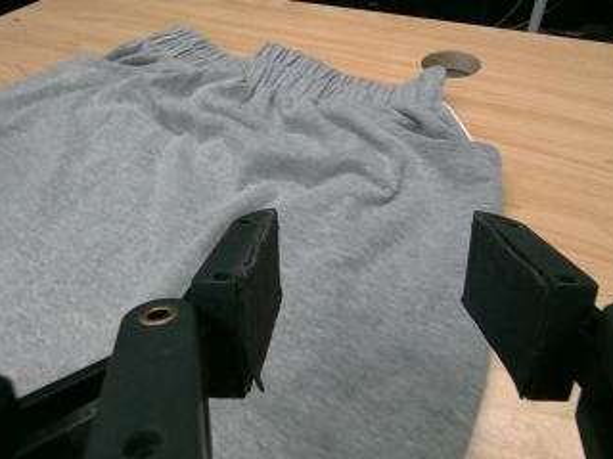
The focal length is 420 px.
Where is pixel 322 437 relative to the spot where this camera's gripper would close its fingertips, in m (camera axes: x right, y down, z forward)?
(-0.012, 0.074, 0.050)

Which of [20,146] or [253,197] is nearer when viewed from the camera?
[253,197]

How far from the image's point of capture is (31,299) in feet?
0.741

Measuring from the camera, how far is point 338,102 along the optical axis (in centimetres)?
28.4

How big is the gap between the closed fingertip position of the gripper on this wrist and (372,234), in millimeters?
106

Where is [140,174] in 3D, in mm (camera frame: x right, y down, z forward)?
(-108, -36, 283)

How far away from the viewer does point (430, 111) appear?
256mm

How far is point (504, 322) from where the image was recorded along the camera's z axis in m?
0.082

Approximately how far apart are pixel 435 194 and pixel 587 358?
0.569 feet

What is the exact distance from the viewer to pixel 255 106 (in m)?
0.302

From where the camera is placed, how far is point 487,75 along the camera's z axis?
32.5 cm

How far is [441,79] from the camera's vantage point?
28.0cm

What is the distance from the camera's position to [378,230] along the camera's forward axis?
0.218 metres

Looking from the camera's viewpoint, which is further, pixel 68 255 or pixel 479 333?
pixel 68 255

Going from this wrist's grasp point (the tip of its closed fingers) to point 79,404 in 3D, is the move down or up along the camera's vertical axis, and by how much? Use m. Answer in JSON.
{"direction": "down", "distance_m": 0.021}

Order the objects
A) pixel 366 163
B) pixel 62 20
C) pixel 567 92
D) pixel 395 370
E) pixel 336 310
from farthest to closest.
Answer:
pixel 62 20 > pixel 567 92 > pixel 366 163 > pixel 336 310 > pixel 395 370

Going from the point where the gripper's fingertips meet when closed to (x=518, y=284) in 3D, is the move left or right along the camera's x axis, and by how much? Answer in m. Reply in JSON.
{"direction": "right", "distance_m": 0.023}

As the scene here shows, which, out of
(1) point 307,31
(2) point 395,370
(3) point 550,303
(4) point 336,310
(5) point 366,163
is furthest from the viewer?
(1) point 307,31

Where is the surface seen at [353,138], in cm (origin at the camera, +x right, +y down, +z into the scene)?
(3.0, -5.8, 26.2)

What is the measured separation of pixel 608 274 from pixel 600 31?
6.648ft

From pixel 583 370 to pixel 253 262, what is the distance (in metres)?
0.062

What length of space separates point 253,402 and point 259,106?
0.205m

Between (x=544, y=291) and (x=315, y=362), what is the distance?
5.03 inches

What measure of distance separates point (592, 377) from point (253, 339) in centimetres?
5.9

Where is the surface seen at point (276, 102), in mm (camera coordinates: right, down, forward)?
(-21, -91, 301)

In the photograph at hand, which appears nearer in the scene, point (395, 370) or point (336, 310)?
point (395, 370)

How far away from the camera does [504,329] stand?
0.082 m
